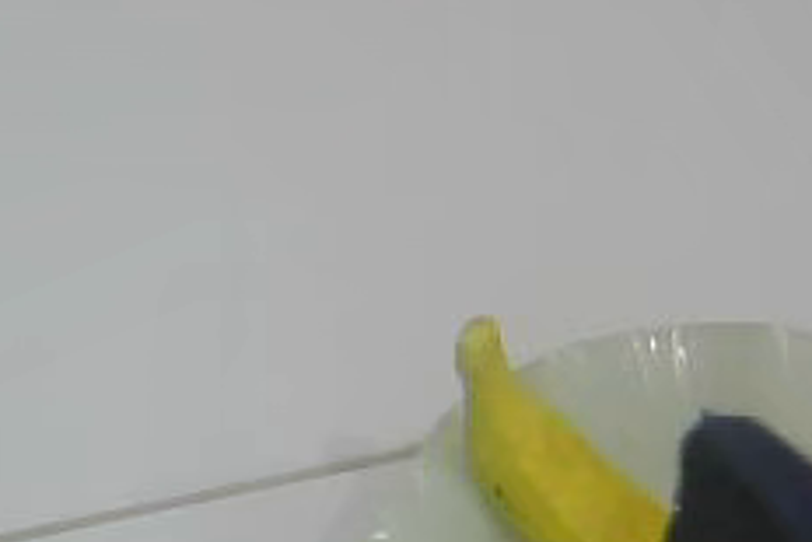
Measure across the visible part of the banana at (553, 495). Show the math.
Real span: about 3.6 cm
Edge pixels: (515, 531), (598, 455)
Span in the image = sqrt((598 - 515)^2 + (531 - 455)^2) = 113 px
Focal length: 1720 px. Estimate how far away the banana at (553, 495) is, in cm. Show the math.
Distance = focal length * real span / span in the image = 1720 * 3.6 / 113 = 54.8 cm
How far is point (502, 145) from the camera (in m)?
0.789
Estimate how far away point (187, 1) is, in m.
0.945
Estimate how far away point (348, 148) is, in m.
0.808
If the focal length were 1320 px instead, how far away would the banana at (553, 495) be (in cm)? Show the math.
Distance = focal length * real span / span in the image = 1320 * 3.6 / 113 = 42.1 cm
